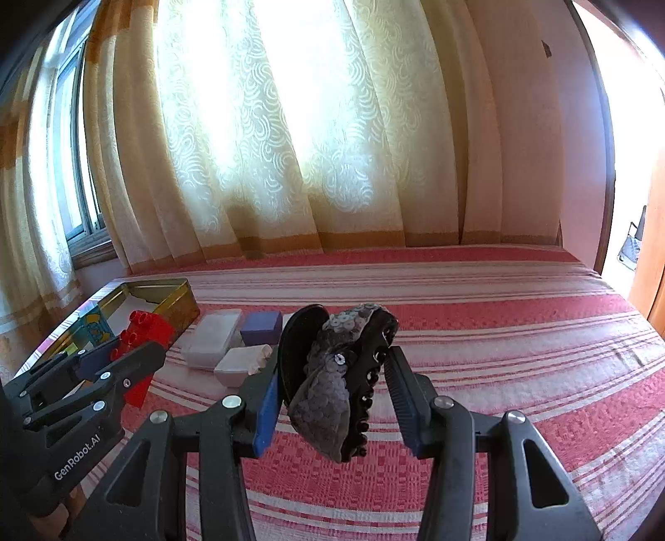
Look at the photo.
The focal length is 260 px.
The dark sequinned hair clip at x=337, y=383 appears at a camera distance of 4 inches.
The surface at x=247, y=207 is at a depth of 17 inches.
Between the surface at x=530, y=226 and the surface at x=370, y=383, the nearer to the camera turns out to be the surface at x=370, y=383.
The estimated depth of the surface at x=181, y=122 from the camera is 13 inches.
